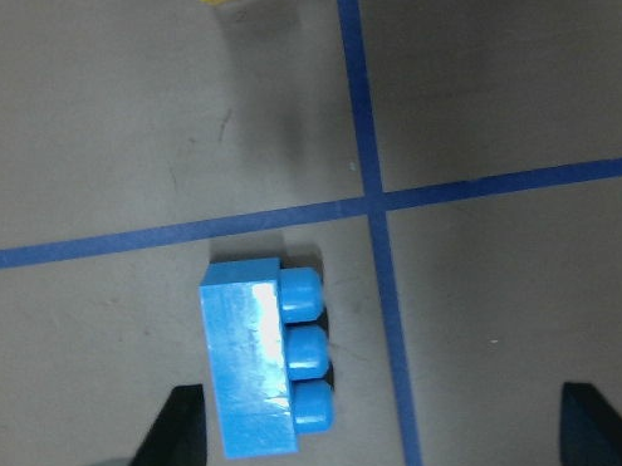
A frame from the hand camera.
Query: How long do you think the blue block is? A rough figure will do.
Result: approx. 10 centimeters
Query: If I'm looking through this camera, how far away is the blue block? A rough figure will do.
Result: approx. 28 centimeters
Query: Would you mind estimating how wide the blue block is? A rough figure will do.
Result: approx. 6 centimeters
